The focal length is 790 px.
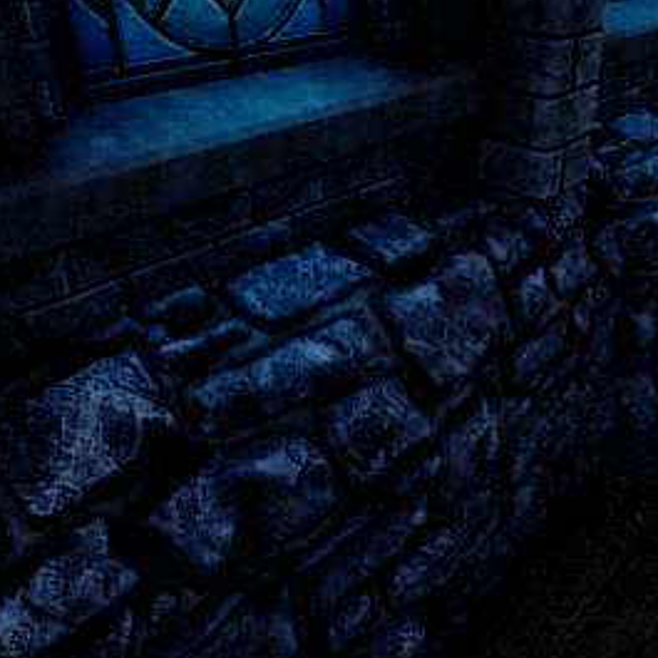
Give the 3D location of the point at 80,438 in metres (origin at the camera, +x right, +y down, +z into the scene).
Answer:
(-0.69, 0.32, 2.47)

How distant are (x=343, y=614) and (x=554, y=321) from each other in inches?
70.1

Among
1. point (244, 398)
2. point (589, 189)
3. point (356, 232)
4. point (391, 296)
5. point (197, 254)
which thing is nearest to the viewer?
point (244, 398)

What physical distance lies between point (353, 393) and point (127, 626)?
3.55ft

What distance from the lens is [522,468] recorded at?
384 cm

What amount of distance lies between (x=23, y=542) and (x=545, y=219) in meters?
2.84

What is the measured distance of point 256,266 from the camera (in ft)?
10.4

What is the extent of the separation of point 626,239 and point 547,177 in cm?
105

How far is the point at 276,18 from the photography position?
295cm

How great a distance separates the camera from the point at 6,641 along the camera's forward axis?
7.17 ft

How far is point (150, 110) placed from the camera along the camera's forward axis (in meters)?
2.65

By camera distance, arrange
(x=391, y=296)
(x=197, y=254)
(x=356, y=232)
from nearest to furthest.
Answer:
(x=197, y=254) → (x=391, y=296) → (x=356, y=232)

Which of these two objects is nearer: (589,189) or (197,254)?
(197,254)

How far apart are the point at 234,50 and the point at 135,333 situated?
1.03m

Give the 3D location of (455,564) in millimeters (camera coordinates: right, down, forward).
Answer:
(610, 1103, 3616)

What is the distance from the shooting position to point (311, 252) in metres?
3.29

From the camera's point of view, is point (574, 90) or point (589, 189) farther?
point (589, 189)

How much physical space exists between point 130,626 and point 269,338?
3.45ft

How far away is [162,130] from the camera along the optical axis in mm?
2600

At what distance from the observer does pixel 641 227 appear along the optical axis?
4418 millimetres

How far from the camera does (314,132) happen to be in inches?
115

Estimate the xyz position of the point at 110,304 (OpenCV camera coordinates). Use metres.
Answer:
(-0.68, -0.07, 2.77)
